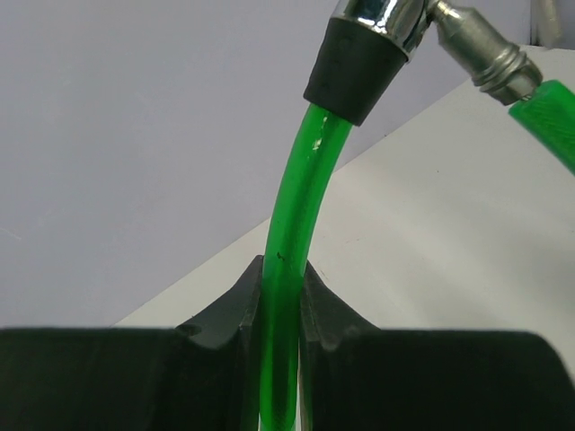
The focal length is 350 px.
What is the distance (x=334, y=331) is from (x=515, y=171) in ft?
1.725

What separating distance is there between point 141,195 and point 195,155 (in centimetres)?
10.5

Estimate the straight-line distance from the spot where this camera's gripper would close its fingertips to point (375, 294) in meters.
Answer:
0.339

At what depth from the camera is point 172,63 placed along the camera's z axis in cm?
47.3

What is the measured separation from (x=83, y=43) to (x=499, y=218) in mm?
571

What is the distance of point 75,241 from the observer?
0.545 m

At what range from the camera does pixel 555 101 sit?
0.269 ft

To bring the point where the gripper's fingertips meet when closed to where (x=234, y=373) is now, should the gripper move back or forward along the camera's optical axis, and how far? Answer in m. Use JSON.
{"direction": "back", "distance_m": 0.093}

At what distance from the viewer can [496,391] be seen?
31 mm

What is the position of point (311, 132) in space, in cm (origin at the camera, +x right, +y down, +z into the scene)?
(0.5, -2.1, 8.3)

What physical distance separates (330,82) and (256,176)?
541mm

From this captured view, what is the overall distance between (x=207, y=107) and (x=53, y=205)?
0.268m

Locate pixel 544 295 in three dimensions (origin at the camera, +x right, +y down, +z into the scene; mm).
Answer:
(270, 80, 366)

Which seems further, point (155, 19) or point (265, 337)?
point (155, 19)

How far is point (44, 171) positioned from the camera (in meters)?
0.479

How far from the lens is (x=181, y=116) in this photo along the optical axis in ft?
1.684

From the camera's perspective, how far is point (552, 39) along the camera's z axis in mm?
670

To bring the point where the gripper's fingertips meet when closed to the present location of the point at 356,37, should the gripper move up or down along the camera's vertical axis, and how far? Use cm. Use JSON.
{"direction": "up", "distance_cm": 5.7}

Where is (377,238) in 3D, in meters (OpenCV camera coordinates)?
(0.131, 0.026, 0.520)

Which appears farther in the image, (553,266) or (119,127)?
(119,127)

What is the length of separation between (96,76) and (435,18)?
488 mm

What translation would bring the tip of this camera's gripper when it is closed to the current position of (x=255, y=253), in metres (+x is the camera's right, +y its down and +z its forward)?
(-0.056, 0.040, 0.468)

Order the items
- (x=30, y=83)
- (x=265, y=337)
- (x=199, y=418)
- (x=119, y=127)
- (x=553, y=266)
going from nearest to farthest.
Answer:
(x=199, y=418)
(x=265, y=337)
(x=553, y=266)
(x=30, y=83)
(x=119, y=127)

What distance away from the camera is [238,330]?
0.241ft

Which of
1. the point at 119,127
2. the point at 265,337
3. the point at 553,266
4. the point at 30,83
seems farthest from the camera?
the point at 119,127

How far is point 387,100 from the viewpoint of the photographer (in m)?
0.635

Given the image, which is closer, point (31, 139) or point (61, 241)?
point (31, 139)
